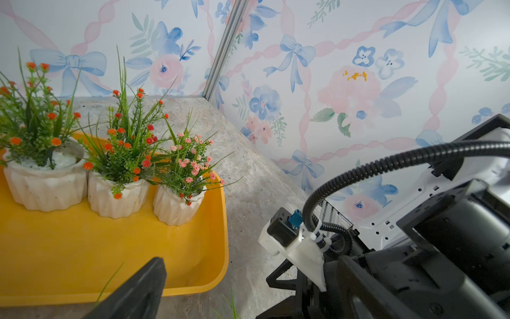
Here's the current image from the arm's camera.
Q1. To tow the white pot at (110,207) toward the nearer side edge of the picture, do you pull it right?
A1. no

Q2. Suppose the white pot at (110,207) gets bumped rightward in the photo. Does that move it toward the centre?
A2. yes

